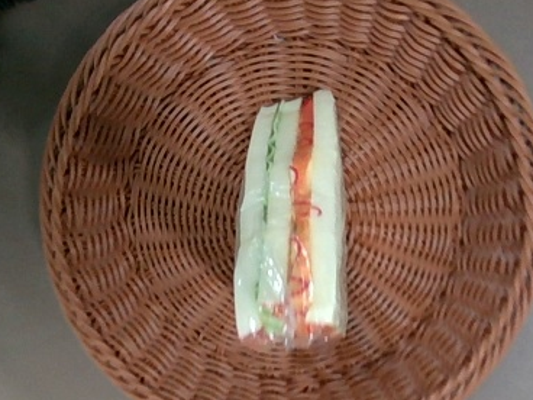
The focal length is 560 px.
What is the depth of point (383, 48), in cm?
32.6
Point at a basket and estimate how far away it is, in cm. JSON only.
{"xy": [439, 336], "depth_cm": 35.6}
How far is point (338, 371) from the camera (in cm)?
38.2
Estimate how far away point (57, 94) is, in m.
0.369
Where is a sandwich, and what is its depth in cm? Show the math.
Pixel: (288, 219)
Edges: (238, 219), (344, 218)
Apparent span = √((344 − 238)² + (219 − 218)²) = 106 px
Actual span ≈ 5.4 cm
Depth = focal length × actual span / apparent span = 560 × 5.4 / 106 = 28.5 cm
